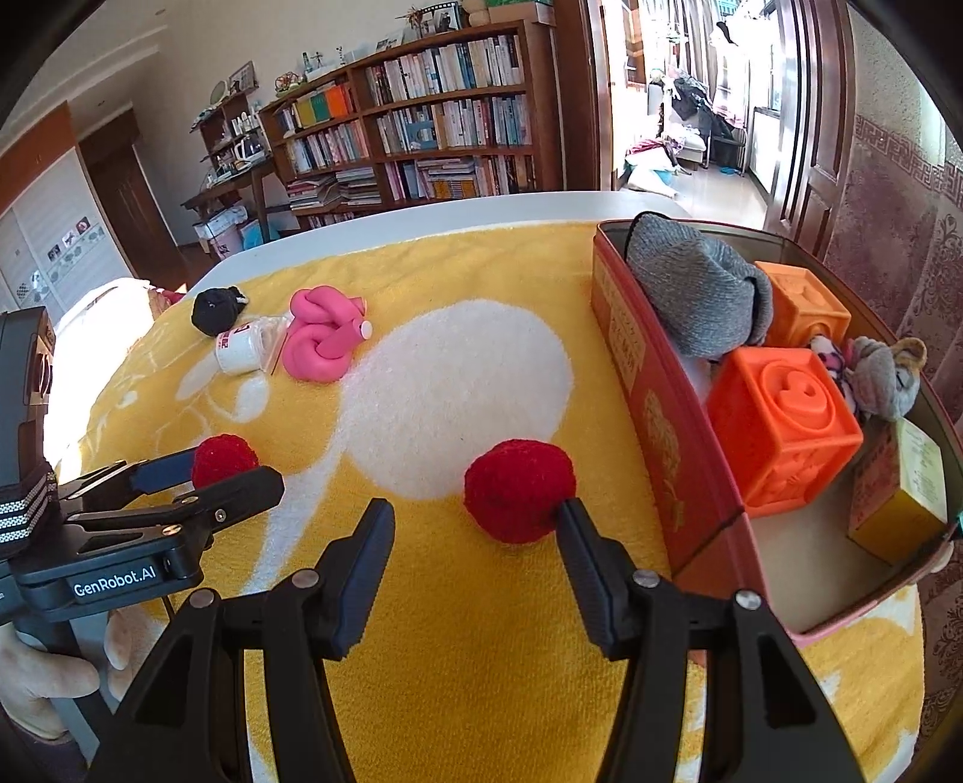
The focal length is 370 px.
**Question:** Any idea how far the pink knotted tube at x=329, y=311 is from the red box at x=714, y=542 in centimeters? Format: JSON
**Answer:** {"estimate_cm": 25.0}

**Question:** Quick check: width of the red pompom at x=516, y=485 in centimeters? Format: JSON
**Answer:** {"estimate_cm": 4.0}

